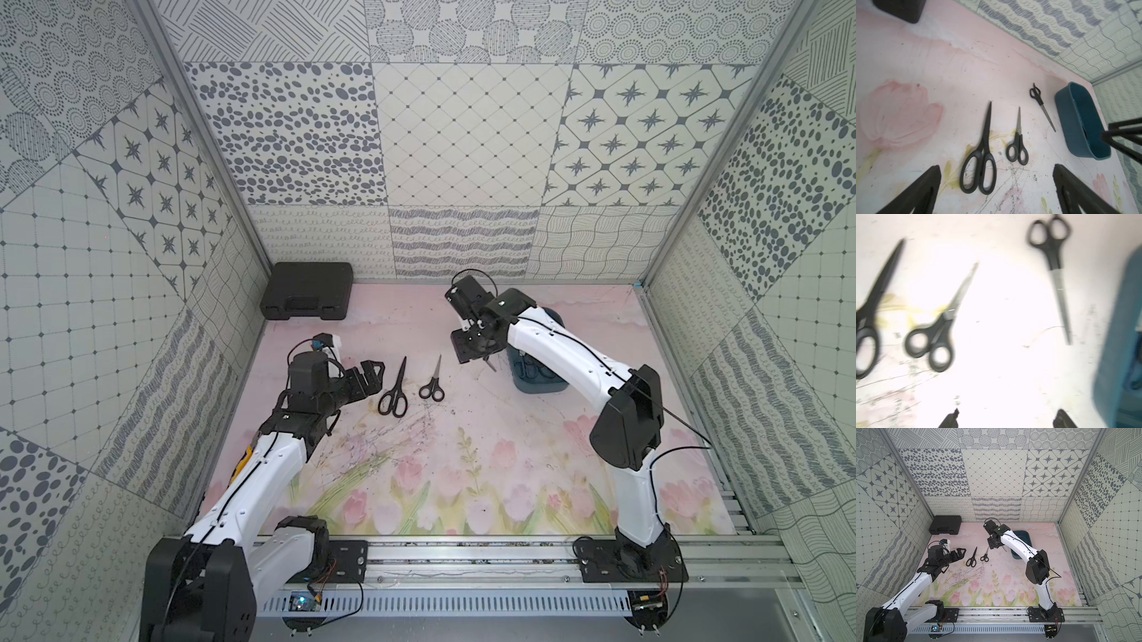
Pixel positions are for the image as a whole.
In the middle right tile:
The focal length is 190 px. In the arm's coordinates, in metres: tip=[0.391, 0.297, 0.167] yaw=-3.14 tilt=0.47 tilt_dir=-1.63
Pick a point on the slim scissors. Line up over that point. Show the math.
Slim scissors: pixel (1054, 266)
Going straight down, the gripper lands at: (1001, 357)
Error right in the image ≈ 0.064 m
Error up in the image ≈ 0.109 m
Image right, in the arm's axes = (cos(yaw), sin(yaw)) = (cos(-3.14), sin(-3.14)) = (-1.000, -0.002)
Image up, in the arm's axes = (-sin(yaw), cos(yaw)) = (0.002, -1.000)
Move = error right * image right + error up * image up = 0.064 * (-1.000, -0.002) + 0.109 * (0.002, -1.000) = (-0.064, -0.109) m
New position = tip + move = (0.391, 0.297) + (-0.064, -0.109) = (0.327, 0.188) m
Distance to move = sqrt((-0.064)^2 + (-0.109)^2) = 0.126 m
Lined up already (within 0.02 m)? 0.126 >= 0.02, so no
